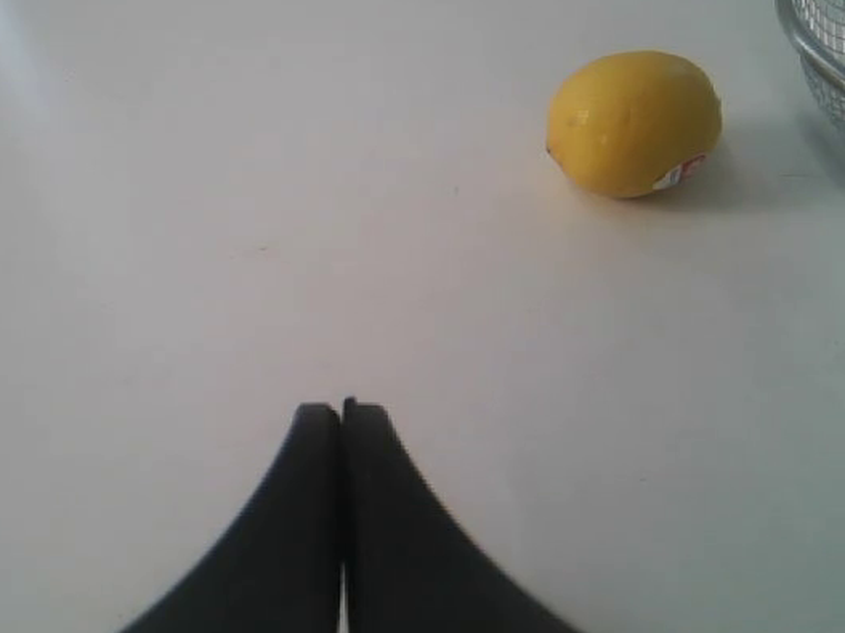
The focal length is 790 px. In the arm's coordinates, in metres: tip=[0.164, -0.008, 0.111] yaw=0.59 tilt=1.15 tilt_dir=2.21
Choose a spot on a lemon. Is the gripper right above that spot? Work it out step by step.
Lemon: at (632, 124)
Spot straight below the gripper: below the image
Gap right in the image ≈ 0.099 m
Gap up in the image ≈ 0.170 m
Image right, in the arm's axes = (cos(yaw), sin(yaw)) = (cos(0.59), sin(0.59)) = (0.831, 0.556)
Image up, in the arm's axes = (-sin(yaw), cos(yaw)) = (-0.556, 0.831)
Move = gap right × image right + gap up × image up = 0.099 × (0.831, 0.556) + 0.170 × (-0.556, 0.831) = (-0.012, 0.196) m
Goal = tip + move = (0.164, -0.008) + (-0.012, 0.196) = (0.152, 0.188) m
Length of the move = √((-0.012)² + 0.196²) = 0.196 m
Lined up (within 0.02 m)? 0.196 ≥ 0.02, so no
